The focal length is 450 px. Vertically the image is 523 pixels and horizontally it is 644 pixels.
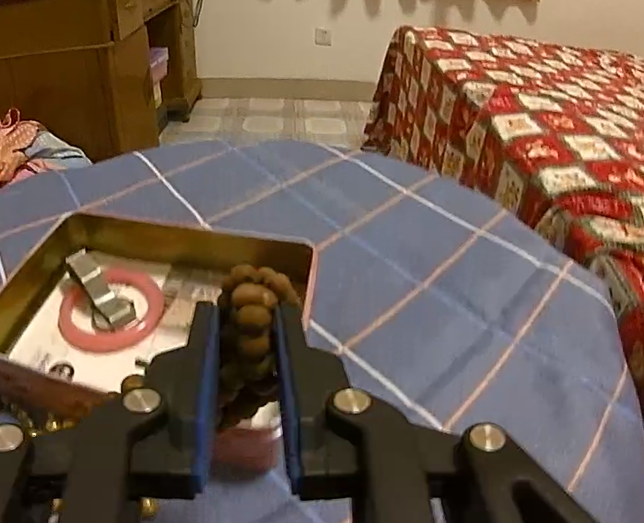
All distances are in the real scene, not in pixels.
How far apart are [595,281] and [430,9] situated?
218.1 cm

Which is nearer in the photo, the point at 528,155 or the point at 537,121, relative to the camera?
the point at 528,155

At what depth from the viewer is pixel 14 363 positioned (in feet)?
0.657

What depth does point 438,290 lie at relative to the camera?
0.348 metres

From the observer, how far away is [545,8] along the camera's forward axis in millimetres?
2005

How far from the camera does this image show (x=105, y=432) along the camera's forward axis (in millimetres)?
63

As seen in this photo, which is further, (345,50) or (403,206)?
(345,50)

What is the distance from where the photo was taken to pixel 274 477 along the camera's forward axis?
22.5 cm

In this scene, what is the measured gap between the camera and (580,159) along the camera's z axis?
56.1 cm

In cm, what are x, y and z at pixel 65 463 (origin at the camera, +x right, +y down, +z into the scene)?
(-4.0, 3.5, 6.0)

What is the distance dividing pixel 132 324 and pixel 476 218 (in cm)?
32.0

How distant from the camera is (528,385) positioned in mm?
274

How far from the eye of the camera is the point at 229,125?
201.5 centimetres

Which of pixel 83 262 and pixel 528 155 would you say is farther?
pixel 528 155

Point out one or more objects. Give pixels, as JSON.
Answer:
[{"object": "pink ring", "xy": [150, 297]}]

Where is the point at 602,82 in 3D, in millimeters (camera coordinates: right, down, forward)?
(811, -450, 1001)

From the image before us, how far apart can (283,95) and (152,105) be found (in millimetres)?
1036

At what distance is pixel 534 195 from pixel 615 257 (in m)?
0.173
